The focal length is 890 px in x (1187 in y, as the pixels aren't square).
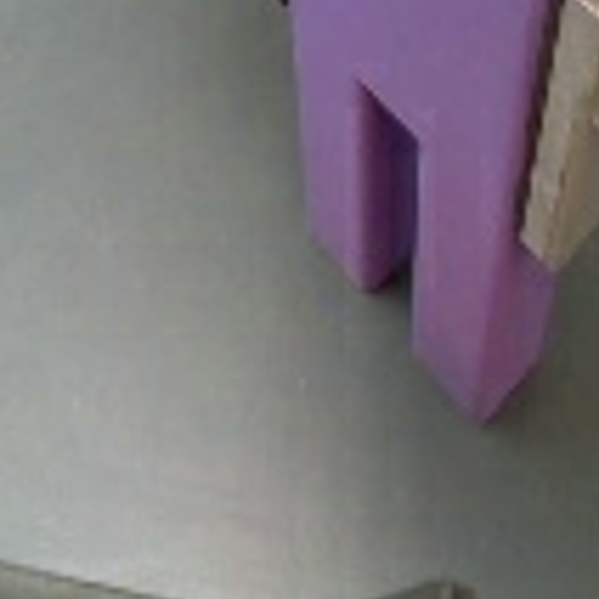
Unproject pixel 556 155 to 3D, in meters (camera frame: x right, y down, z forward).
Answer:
(0.038, -0.016, 0.126)

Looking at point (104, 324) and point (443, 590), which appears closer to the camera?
point (443, 590)

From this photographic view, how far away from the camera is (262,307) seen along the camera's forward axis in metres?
0.19

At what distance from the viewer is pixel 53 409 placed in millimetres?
185

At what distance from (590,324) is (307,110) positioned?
68 millimetres

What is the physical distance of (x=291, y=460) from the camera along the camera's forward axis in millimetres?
175

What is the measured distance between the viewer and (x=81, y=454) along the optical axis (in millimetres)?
180

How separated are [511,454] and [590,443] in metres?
0.02

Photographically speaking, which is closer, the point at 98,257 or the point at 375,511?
the point at 375,511

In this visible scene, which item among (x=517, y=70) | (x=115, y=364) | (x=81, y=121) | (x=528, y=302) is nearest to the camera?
(x=517, y=70)

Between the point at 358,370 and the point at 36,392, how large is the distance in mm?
66

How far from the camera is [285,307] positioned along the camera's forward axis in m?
0.19

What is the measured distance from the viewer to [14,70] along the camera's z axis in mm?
225

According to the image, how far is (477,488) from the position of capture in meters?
0.17

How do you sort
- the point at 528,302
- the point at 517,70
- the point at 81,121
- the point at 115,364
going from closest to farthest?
the point at 517,70 → the point at 528,302 → the point at 115,364 → the point at 81,121

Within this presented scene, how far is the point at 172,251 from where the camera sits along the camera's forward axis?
19.9 centimetres

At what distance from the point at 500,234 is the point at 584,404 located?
4.5 centimetres

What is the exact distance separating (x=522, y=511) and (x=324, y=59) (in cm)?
7.4

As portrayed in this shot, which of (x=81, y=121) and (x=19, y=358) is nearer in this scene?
(x=19, y=358)

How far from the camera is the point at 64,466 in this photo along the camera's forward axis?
179 millimetres

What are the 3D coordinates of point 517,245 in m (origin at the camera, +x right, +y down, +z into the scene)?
(0.038, -0.007, 0.151)

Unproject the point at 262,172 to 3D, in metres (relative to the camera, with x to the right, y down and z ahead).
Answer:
(-0.008, -0.022, 0.205)
